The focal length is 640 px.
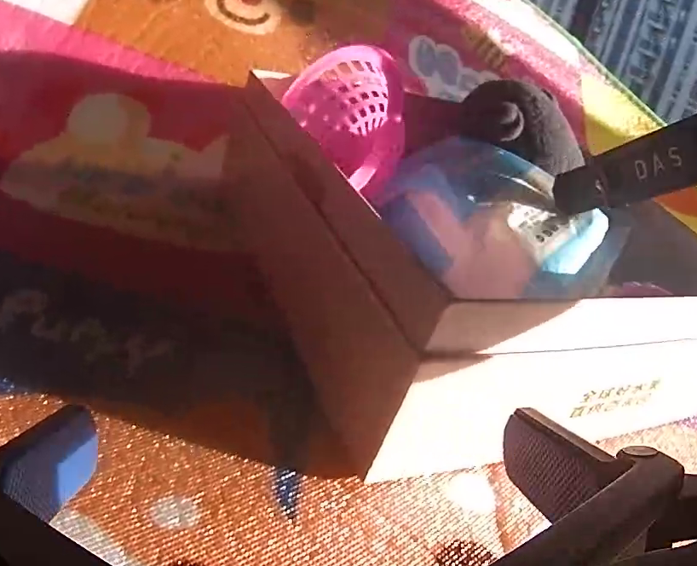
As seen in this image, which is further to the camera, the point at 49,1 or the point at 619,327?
the point at 49,1

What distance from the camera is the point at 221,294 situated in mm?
250

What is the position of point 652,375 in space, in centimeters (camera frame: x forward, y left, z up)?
(21.8, -11.4, -3.5)

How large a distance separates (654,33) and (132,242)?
8.745ft

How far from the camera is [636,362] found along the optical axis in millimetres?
207

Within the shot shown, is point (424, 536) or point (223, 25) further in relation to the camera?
point (223, 25)

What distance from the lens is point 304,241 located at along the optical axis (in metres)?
0.22

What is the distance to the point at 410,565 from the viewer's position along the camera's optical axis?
16.7cm

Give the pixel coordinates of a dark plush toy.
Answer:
(520, 121)

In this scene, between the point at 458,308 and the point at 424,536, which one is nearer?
the point at 458,308

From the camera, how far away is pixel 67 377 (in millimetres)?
188

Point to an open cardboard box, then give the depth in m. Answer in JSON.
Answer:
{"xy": [467, 343], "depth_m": 0.165}

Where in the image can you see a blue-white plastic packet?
(475,216)

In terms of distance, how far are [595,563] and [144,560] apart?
11.5 cm

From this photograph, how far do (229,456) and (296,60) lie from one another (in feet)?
0.95

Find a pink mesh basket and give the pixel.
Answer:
(351, 103)

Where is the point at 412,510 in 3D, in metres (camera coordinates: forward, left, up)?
(0.185, -0.020, -0.069)

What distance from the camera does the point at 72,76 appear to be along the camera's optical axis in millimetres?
340

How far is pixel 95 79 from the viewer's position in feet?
1.13

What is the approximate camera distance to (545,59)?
0.52 m

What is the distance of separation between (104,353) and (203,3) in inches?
10.89
